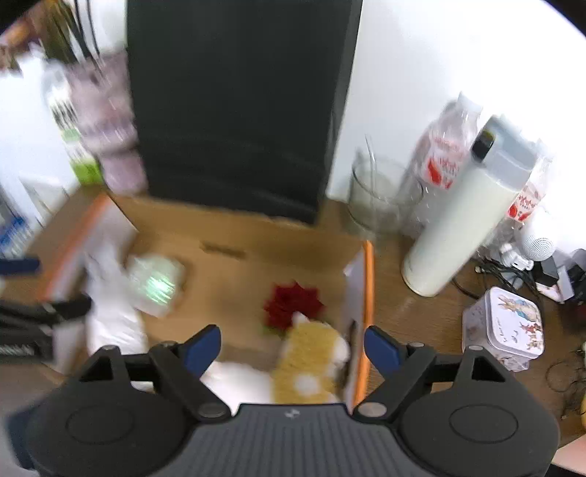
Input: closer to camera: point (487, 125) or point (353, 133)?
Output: point (487, 125)
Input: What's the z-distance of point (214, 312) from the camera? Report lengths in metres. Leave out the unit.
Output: 0.28
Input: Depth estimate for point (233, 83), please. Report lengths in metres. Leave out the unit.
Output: 0.23
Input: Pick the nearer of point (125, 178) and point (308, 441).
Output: point (308, 441)
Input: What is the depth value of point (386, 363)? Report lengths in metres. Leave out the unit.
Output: 0.10
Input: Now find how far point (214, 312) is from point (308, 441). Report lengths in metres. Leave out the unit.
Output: 0.26
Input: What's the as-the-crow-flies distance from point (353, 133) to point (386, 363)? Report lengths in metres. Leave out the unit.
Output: 0.31
